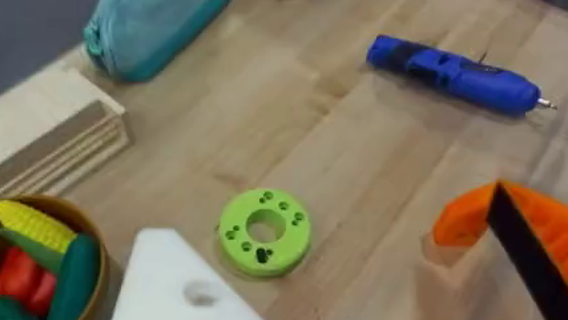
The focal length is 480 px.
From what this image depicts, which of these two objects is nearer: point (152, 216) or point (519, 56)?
point (152, 216)

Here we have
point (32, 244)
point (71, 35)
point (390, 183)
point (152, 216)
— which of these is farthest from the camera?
point (71, 35)

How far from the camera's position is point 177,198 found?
499 mm

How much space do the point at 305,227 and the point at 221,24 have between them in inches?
13.54

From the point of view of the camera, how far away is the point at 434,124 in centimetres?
58.5

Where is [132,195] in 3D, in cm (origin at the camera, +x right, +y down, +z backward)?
(-15.8, 3.7, -49.8)

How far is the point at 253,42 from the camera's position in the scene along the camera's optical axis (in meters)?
0.654

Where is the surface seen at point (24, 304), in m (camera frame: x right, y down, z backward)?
(-0.204, 0.114, -0.370)

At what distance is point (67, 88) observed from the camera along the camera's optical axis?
51.0 centimetres

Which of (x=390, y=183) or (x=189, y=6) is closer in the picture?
(x=390, y=183)

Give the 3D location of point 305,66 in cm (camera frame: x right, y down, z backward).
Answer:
(2.7, -12.1, -63.3)

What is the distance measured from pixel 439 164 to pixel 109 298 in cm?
37.1

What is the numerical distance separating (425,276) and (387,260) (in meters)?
0.037

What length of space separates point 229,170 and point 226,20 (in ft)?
0.839

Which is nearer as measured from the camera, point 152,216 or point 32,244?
point 32,244

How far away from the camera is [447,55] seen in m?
0.599

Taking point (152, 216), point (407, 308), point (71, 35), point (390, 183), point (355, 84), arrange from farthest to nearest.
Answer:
point (71, 35) → point (355, 84) → point (390, 183) → point (152, 216) → point (407, 308)

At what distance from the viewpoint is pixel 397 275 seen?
46.1 cm

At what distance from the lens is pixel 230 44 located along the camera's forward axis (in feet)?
2.129

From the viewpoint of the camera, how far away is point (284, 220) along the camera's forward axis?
18.45 inches

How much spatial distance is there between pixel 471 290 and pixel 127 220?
0.339 meters

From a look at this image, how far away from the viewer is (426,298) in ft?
1.473

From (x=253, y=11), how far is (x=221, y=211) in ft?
1.086
